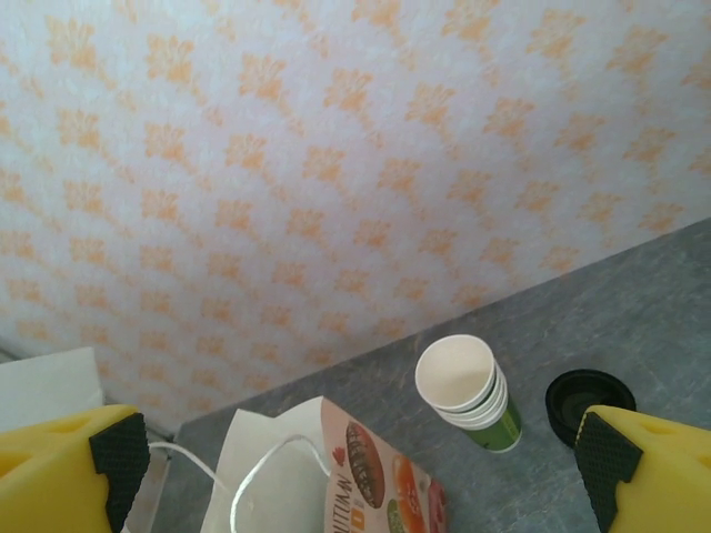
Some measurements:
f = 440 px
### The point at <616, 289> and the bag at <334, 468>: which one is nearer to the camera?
the bag at <334, 468>

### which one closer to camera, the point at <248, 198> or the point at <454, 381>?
the point at <454, 381>

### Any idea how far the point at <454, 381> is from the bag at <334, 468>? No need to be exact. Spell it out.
eighteen centimetres

